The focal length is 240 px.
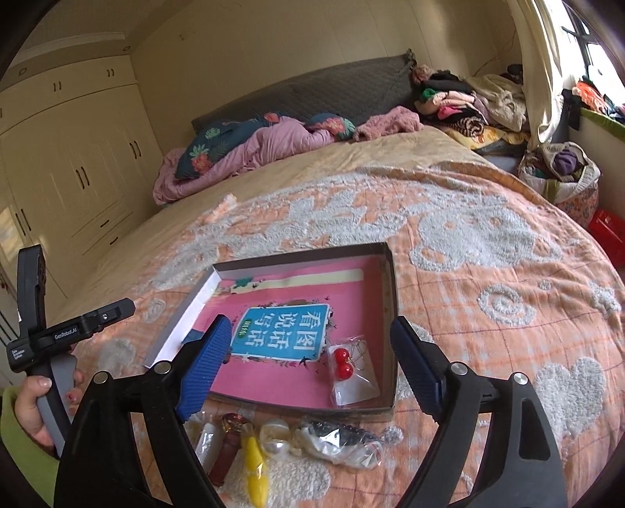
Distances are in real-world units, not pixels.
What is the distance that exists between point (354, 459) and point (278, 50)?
2.53 meters

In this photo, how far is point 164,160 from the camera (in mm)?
1533

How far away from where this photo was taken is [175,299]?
1.359ft

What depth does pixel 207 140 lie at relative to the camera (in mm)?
1355

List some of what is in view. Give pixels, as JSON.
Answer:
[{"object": "shallow box", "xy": [391, 296]}]

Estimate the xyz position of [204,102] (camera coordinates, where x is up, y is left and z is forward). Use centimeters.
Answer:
(161.5, 110.9, 195.4)

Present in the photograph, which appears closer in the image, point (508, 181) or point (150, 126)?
point (508, 181)

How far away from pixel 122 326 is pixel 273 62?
2.33m

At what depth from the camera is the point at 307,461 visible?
6.09 inches

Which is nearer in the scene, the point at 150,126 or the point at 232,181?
the point at 232,181

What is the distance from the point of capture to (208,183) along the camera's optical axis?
1.45 metres

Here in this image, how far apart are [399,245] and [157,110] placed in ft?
10.20

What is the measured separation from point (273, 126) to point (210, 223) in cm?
98.8

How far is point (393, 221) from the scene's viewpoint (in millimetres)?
431

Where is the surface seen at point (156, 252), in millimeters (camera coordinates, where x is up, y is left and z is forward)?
(15, 529, 706)

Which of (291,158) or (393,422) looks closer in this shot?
(393,422)

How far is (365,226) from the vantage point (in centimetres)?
44.6

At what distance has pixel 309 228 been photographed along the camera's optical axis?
49.6 cm
